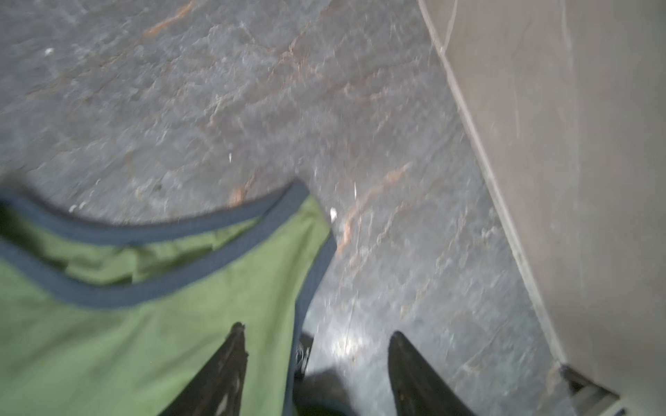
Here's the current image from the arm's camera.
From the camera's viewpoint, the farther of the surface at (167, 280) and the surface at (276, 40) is the surface at (276, 40).
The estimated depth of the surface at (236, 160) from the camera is 22.5 cm.
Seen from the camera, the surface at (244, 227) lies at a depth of 22.1 cm.
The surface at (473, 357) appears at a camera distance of 25.2 cm.
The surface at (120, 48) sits 21.5 cm from the camera.
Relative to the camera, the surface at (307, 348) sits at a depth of 22.3 cm.
